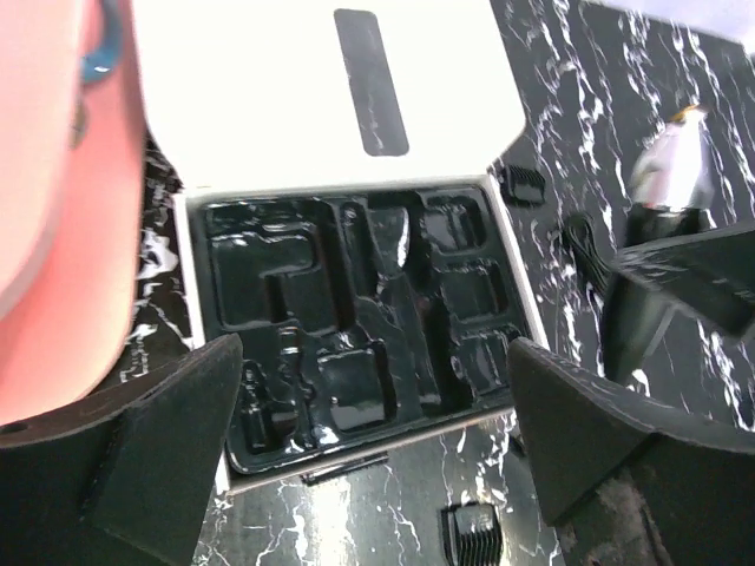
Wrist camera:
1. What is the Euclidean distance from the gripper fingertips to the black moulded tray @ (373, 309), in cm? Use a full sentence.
The gap from the gripper tips to the black moulded tray @ (373, 309) is around 21.0 cm.
